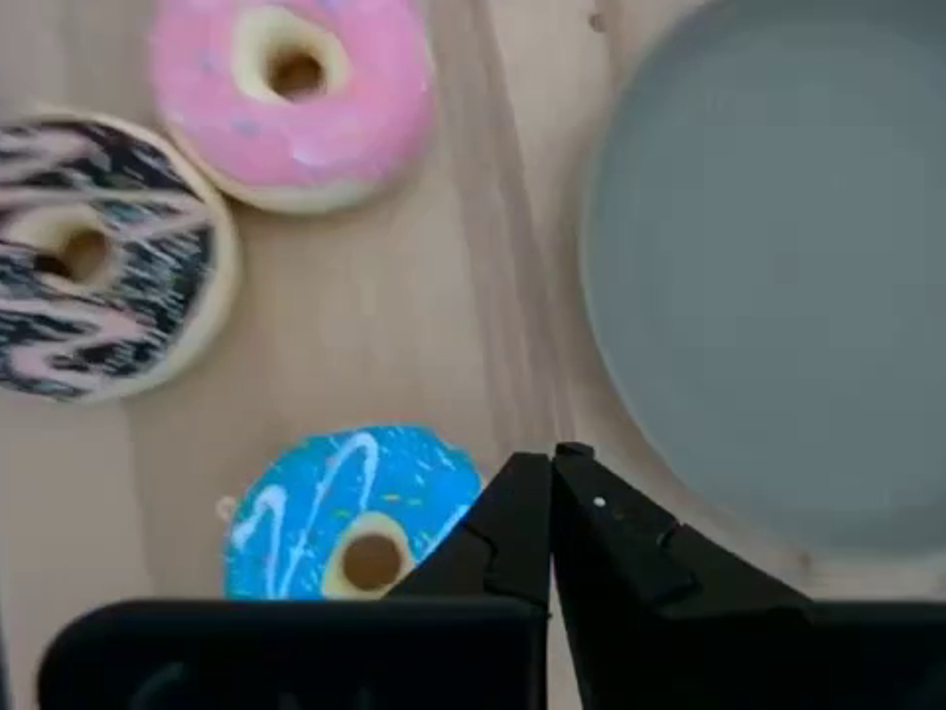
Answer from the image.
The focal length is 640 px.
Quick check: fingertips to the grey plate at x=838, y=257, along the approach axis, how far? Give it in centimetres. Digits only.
13.9
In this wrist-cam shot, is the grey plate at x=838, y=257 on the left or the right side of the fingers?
right
